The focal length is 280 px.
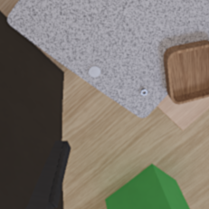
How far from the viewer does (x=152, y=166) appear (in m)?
1.68

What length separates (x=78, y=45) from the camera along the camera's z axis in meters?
0.40

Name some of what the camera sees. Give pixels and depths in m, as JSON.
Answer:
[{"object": "coin", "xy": [94, 72], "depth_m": 0.421}]

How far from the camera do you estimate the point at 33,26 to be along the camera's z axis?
379mm

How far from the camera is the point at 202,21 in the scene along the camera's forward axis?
15.67 inches

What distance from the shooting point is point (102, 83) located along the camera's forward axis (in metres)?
0.43

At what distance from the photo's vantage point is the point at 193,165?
1.77 metres
